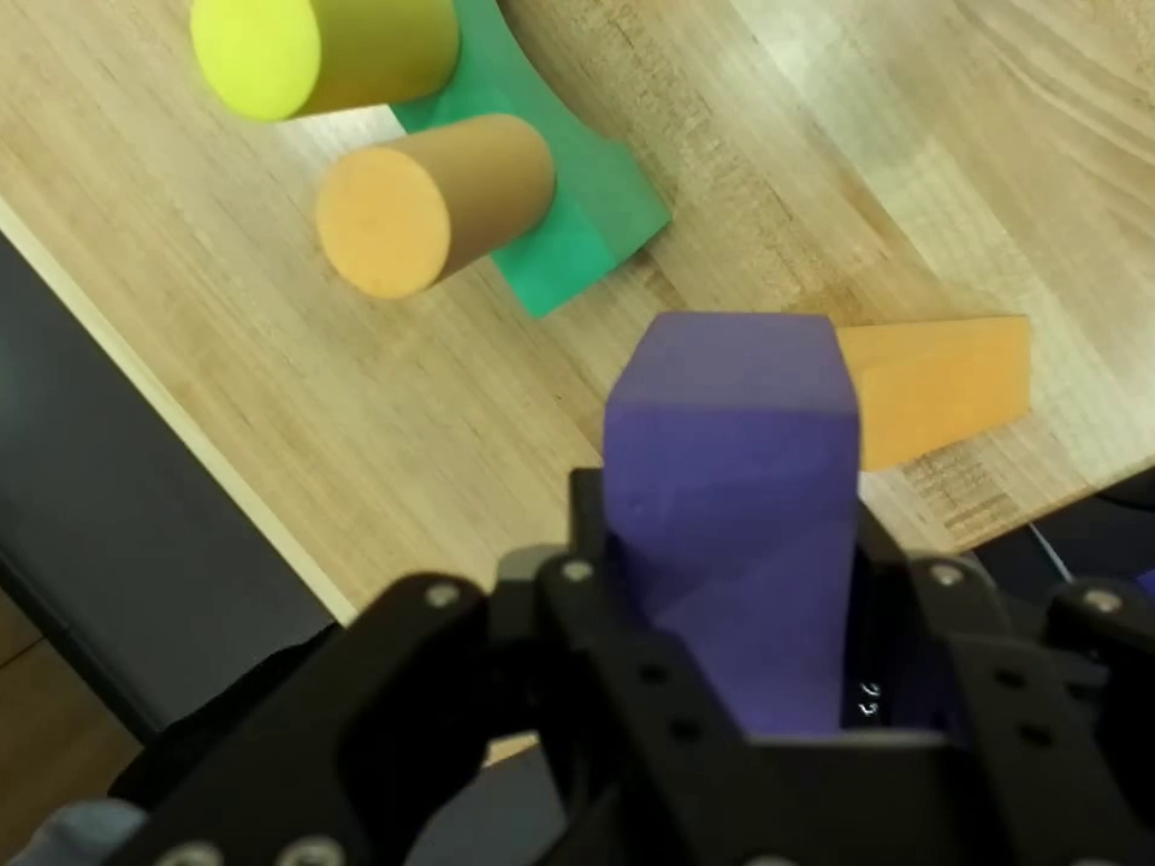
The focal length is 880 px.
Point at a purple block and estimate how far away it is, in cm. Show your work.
Location: (734, 410)
Endpoints: (609, 522), (855, 526)
Span in pixels = √((855 − 609)² + (526 − 522)²) = 246 px
Actual span ≈ 3.7 cm
Depth = focal length × actual span / span in pixels = 880 × 3.7 / 246 = 13.2 cm
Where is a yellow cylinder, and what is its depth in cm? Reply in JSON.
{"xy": [301, 58], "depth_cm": 21.0}
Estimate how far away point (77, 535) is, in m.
2.293
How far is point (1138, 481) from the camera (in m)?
0.822
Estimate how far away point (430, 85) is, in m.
0.270
